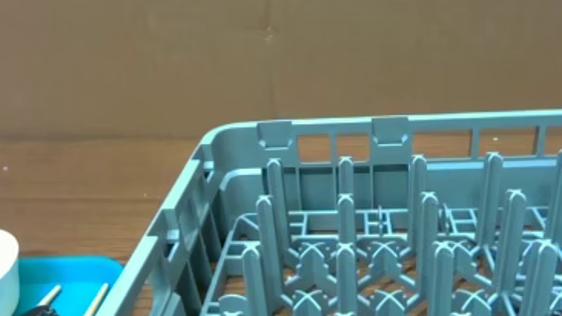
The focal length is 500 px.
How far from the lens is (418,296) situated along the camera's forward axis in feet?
1.13

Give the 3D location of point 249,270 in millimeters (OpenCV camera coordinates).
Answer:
(-17, 63, 280)

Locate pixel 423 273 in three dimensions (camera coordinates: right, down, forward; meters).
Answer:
(0.102, 0.083, 0.355)

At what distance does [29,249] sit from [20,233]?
0.111ft

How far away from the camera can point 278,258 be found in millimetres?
341

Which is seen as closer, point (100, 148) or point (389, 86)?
point (389, 86)

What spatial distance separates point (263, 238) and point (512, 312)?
6.61 inches

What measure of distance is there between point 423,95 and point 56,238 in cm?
42.7

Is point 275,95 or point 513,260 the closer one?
point 513,260

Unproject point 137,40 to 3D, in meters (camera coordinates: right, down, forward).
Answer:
(-0.180, -0.148, 0.632)

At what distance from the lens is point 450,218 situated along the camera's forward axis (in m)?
0.41

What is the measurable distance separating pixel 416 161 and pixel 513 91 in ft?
0.82

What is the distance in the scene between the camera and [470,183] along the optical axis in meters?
0.41

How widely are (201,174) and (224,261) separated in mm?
73

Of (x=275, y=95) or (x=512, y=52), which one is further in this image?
(x=275, y=95)

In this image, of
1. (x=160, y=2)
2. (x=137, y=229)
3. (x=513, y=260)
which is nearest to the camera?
(x=513, y=260)

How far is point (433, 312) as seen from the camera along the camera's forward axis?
0.28 m

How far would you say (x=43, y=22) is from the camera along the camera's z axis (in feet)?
2.12

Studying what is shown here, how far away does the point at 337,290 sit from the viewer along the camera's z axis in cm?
35.8

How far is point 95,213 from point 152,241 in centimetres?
26.4

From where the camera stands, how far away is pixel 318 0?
567mm

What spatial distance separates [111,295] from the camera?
0.25 metres

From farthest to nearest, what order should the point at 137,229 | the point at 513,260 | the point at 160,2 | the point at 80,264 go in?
the point at 160,2 > the point at 137,229 > the point at 80,264 > the point at 513,260
